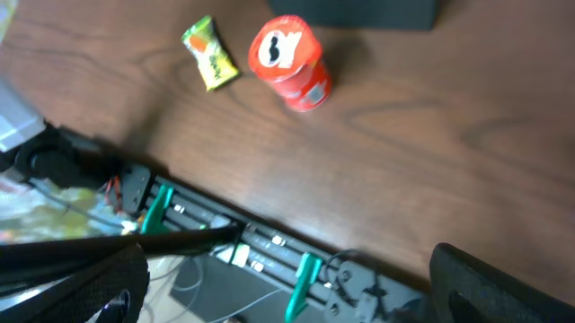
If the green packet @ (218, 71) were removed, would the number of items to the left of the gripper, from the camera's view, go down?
yes

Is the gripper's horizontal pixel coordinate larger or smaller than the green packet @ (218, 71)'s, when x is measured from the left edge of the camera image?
larger

